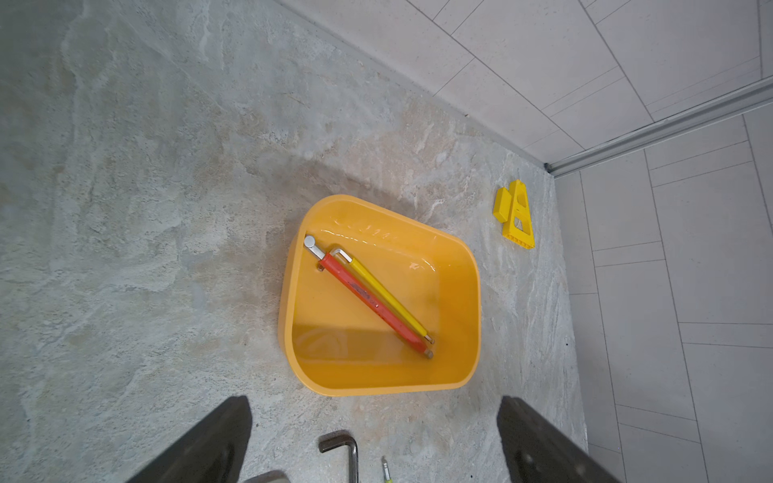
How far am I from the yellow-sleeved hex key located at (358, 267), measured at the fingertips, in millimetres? 220
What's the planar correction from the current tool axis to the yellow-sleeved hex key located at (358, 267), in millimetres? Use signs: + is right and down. (-19, 66)
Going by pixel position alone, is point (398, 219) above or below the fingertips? above
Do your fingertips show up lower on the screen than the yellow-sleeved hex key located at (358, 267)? yes
